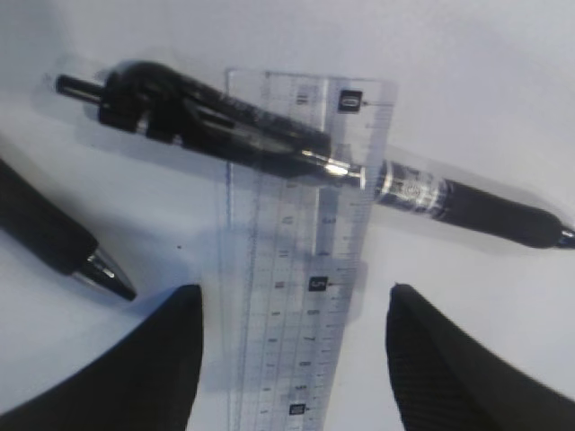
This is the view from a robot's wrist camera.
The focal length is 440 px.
The arm brings its fingertips to the black pen seen at (269, 135) by translating the gripper 1 cm to the left, 5 cm up and 0 cm back.
The translucent ruler seen at (296, 268) lies at roughly 12 cm from the camera.
The gripper, to aim squarely at the translucent ruler seen at (296, 268), must move in the image up.
